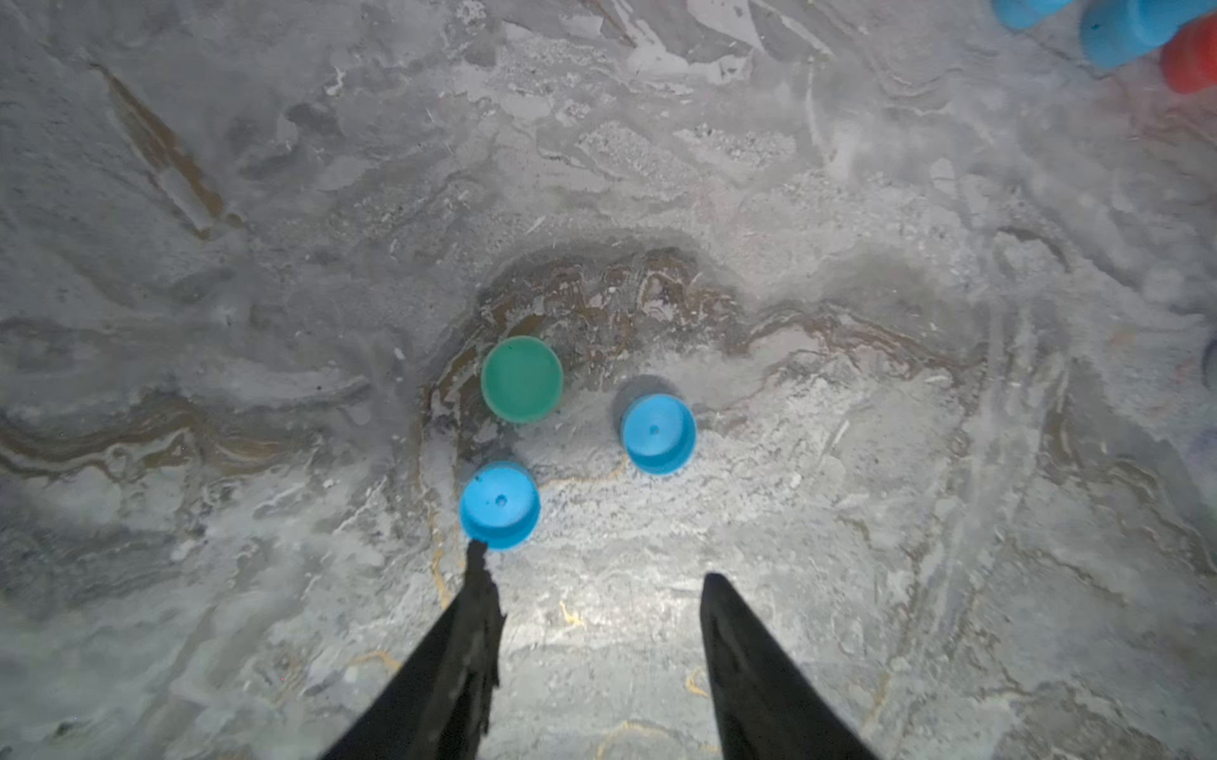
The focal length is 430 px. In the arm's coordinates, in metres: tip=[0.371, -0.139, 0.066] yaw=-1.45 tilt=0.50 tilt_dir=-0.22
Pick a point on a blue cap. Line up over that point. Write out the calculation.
Blue cap: at (501, 500)
Where the gripper would land: (571, 510)
Error right in the image: about -0.023 m
Error up in the image: about 0.006 m
Image right, in the arm's axes = (cos(yaw), sin(yaw)) = (cos(-1.45), sin(-1.45)) = (0.121, -0.993)
Image up, in the arm's axes = (-sin(yaw), cos(yaw)) = (0.993, 0.121)
Move = error right * image right + error up * image up = -0.023 * (0.121, -0.993) + 0.006 * (0.993, 0.121) = (0.003, 0.024) m
Goal = tip + move = (0.371, -0.139) + (0.003, 0.024) = (0.374, -0.115) m
Length of the move = sqrt(0.003^2 + 0.024^2) = 0.024 m
Already lined up (within 0.02 m)? 0.024 >= 0.02, so no
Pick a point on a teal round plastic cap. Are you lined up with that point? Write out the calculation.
Teal round plastic cap: at (521, 370)
Where the gripper would land: (571, 510)
Error right in the image: about -0.017 m
Error up in the image: about 0.046 m
Image right, in the arm's axes = (cos(yaw), sin(yaw)) = (cos(-1.45), sin(-1.45)) = (0.121, -0.993)
Image up, in the arm's axes = (-sin(yaw), cos(yaw)) = (0.993, 0.121)
Move = error right * image right + error up * image up = -0.017 * (0.121, -0.993) + 0.046 * (0.993, 0.121) = (0.044, 0.022) m
Goal = tip + move = (0.371, -0.139) + (0.044, 0.022) = (0.415, -0.117) m
Length of the move = sqrt(0.044^2 + 0.022^2) = 0.049 m
Lined up (within 0.02 m)? 0.049 >= 0.02, so no
